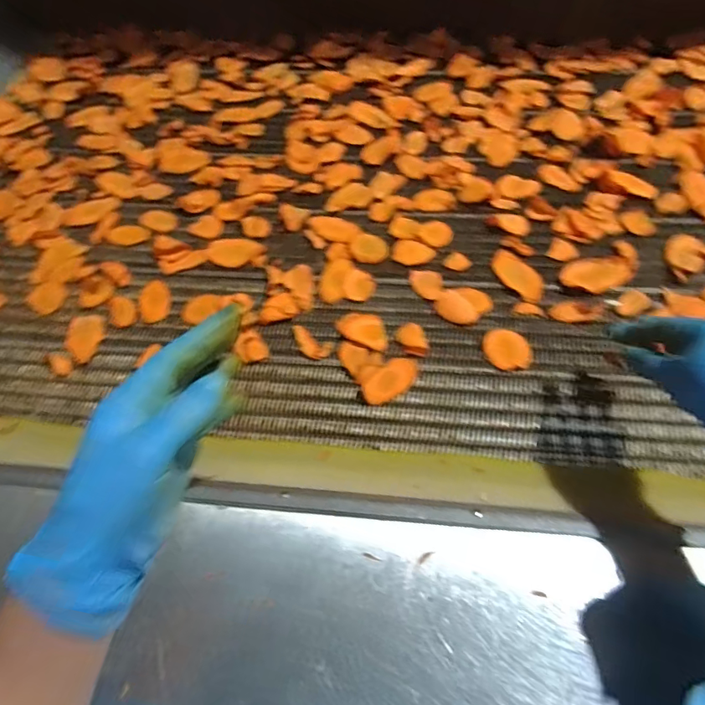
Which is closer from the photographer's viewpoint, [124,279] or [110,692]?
[110,692]

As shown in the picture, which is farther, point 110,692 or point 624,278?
point 624,278

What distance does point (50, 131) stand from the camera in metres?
0.778

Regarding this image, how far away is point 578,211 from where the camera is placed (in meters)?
0.614

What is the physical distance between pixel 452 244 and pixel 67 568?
0.520 meters

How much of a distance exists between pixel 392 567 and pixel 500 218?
1.472 feet

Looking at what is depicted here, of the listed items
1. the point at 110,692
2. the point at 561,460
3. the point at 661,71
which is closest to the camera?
the point at 110,692

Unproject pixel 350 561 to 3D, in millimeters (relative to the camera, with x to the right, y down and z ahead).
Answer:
(-2, 165, 377)

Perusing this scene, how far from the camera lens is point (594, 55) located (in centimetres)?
81.4

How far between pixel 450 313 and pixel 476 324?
1.25 inches

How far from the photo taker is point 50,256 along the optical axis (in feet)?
2.049

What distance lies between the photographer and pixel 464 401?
1.635ft

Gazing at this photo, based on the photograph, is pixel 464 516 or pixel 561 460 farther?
pixel 561 460

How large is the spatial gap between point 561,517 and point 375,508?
151 millimetres

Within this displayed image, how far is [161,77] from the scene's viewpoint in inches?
33.29

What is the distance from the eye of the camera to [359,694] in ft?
1.105

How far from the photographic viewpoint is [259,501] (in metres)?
0.413

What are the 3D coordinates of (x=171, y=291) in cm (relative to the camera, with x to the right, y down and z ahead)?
(-22.1, -7.4, 58.3)

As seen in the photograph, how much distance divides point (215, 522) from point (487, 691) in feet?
0.778

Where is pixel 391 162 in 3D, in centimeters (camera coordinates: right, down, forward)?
(5.6, -27.5, 69.0)

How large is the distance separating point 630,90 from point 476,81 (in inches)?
9.44

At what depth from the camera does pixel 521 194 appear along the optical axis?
642 millimetres

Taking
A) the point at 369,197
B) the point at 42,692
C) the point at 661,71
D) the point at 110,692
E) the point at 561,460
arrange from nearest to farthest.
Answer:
the point at 42,692 → the point at 110,692 → the point at 561,460 → the point at 369,197 → the point at 661,71
